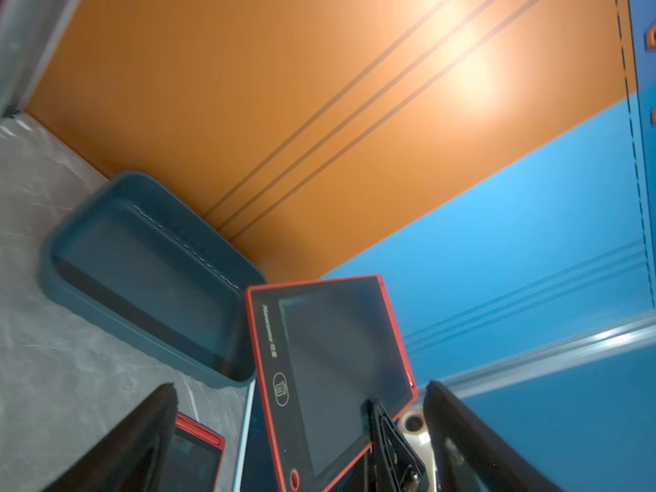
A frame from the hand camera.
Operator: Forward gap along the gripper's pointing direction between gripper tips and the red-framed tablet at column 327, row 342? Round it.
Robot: 13 centimeters
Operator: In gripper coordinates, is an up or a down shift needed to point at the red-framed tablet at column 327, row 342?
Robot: down
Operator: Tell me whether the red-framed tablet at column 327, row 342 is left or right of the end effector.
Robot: right
